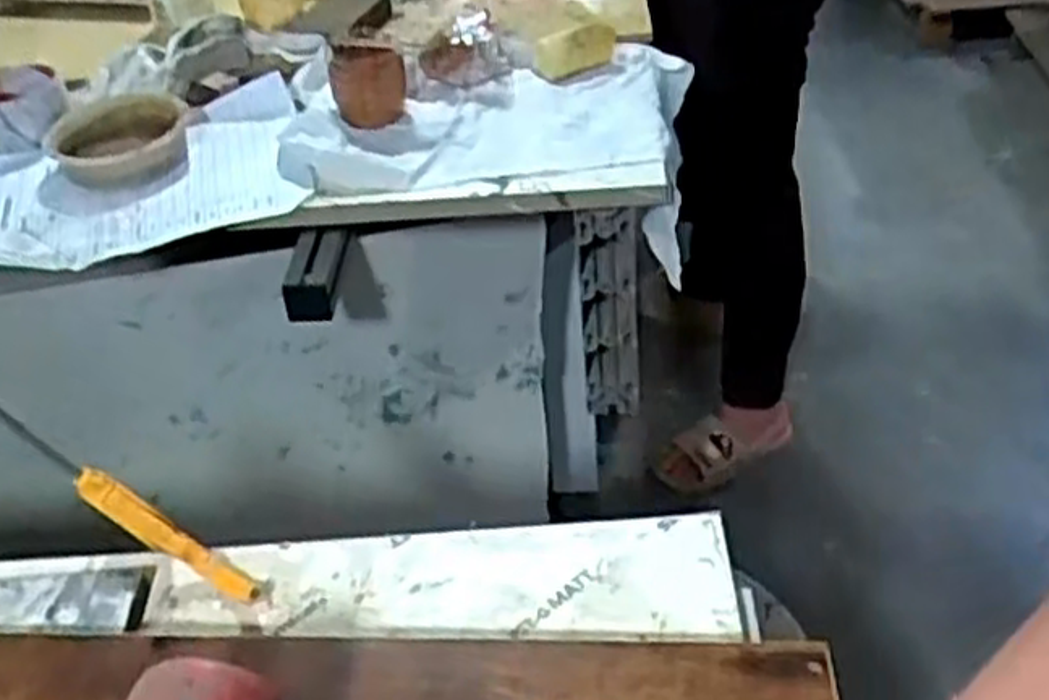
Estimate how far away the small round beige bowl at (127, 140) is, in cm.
99.1
